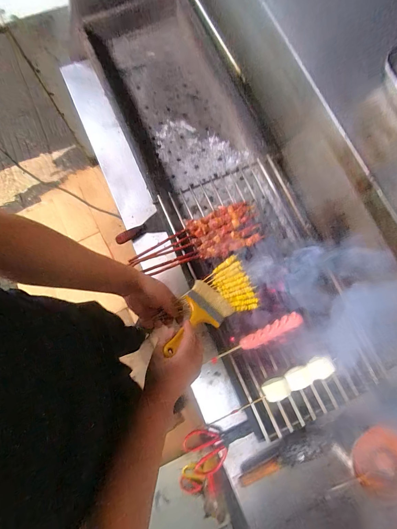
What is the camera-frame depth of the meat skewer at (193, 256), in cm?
59.7
